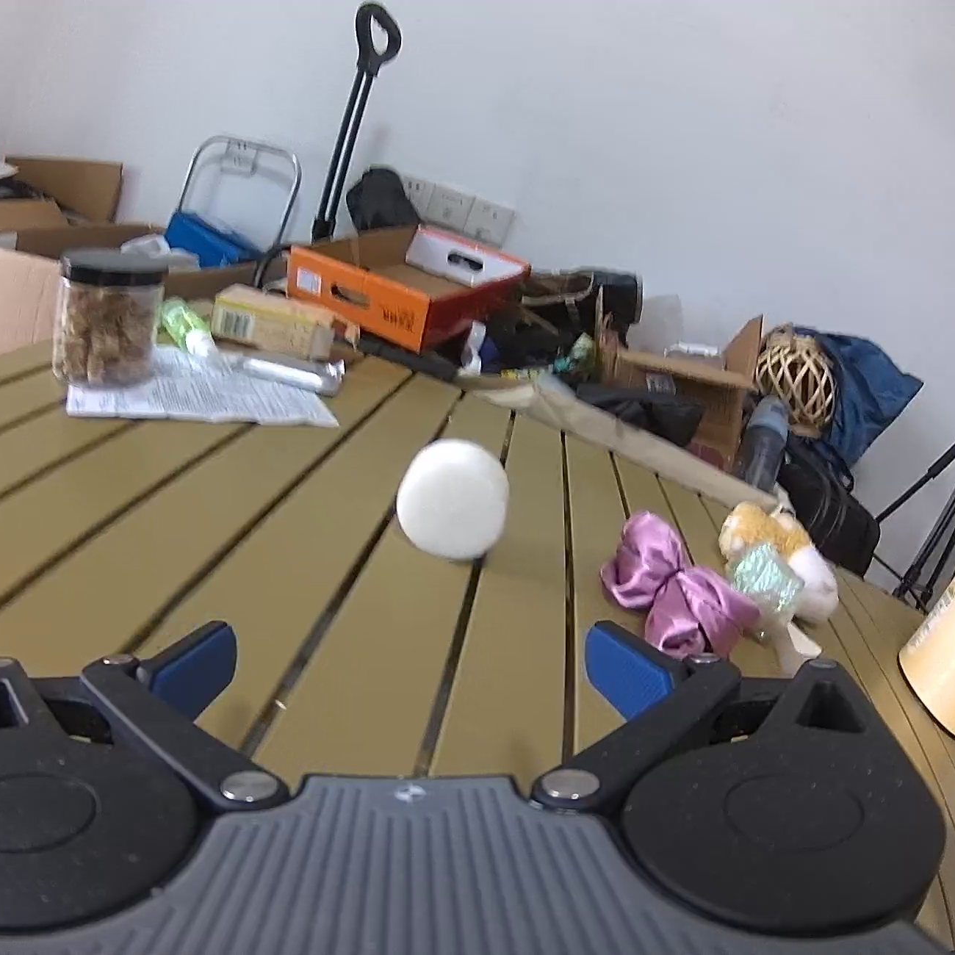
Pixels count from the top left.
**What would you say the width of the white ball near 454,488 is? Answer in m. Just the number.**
0.060

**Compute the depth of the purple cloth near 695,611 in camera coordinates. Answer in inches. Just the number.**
10.9

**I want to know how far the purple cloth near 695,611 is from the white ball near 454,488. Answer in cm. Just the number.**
15.5

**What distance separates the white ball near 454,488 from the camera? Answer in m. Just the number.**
0.295

